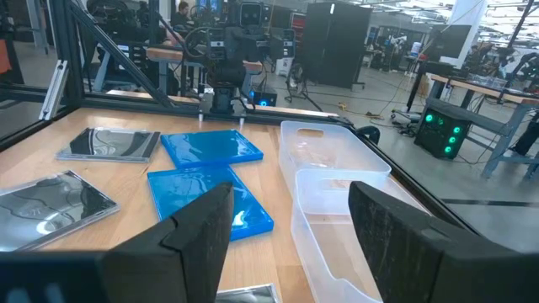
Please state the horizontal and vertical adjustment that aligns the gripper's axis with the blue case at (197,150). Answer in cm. left 14.8 centimeters and down 12.8 centimeters
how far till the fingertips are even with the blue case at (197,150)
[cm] 39.5 centimeters
